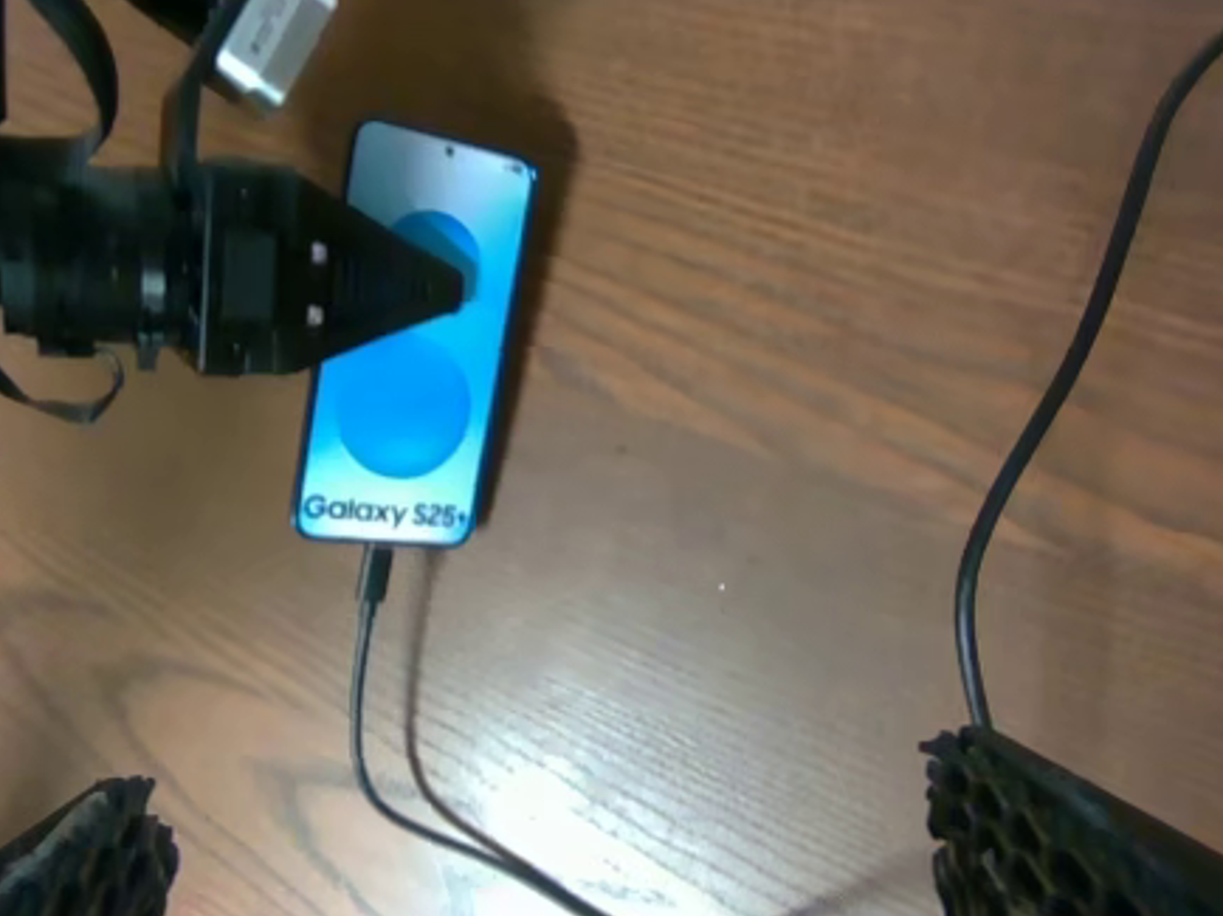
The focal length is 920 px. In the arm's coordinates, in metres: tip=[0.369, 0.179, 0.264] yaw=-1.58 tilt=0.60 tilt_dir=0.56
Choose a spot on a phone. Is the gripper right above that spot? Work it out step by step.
Phone: pixel (404, 390)
Spot straight below the gripper: (763, 633)
Gap right in the picture ~ -0.128 m
Gap up in the picture ~ 0.093 m
Picture right, in the arm's axes = (cos(yaw), sin(yaw)) = (cos(-1.58), sin(-1.58)) = (-0.009, -1.000)
Picture up, in the arm's axes = (-sin(yaw), cos(yaw)) = (1.000, -0.009)
Move = gap right * picture right + gap up * picture up = -0.128 * (-0.009, -1.000) + 0.093 * (1.000, -0.009) = (0.094, 0.127) m
New position = tip + move = (0.369, 0.179) + (0.094, 0.127) = (0.463, 0.306) m
Length of the move = sqrt(0.094**2 + 0.127**2) = 0.158 m
Lined up (within 0.02 m)? 0.158 >= 0.02, so no
